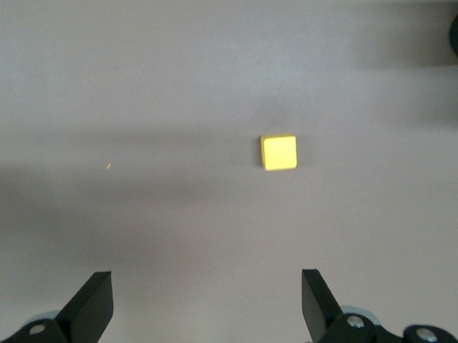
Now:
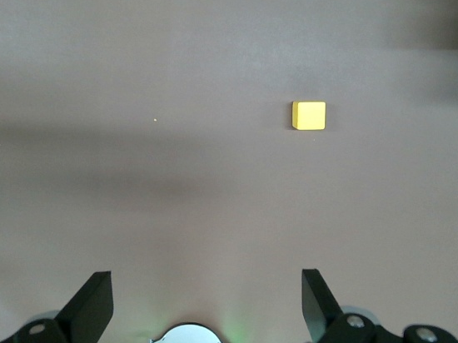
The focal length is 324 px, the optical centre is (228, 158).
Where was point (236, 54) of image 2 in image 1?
[193, 88]
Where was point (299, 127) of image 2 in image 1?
[267, 168]
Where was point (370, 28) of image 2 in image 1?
[341, 49]
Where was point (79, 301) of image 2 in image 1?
on the gripper
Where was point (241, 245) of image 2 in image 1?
[216, 296]
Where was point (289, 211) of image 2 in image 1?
[267, 256]
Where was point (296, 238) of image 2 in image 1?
[278, 285]
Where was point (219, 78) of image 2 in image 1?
[175, 116]
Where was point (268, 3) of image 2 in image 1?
[223, 29]
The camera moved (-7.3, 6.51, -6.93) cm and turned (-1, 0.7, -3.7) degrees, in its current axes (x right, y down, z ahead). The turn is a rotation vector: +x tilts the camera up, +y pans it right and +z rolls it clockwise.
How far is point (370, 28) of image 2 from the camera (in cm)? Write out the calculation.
In image 1: (341, 49)
Lens distortion: small
Without the rotation = (341, 49) rotated by (1, -0.7, 3.7) degrees = (344, 51)
Parallax in x = 344 - 370 = -26 px
Pixels from centre = 344 - 228 = 116 px
Depth = (focal length * move right - pixels from centre * move ahead) / parallax = (324 * (-7.3) - 116 * (-6.93)) / (-26) = (-2365.2 - (-803.88)) / (-26) = -1561.32 / (-26) = 60.1 cm
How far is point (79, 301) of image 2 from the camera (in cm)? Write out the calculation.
In image 1: it moves with the camera, so can't triangulate
Depth ≈ 12.1 cm
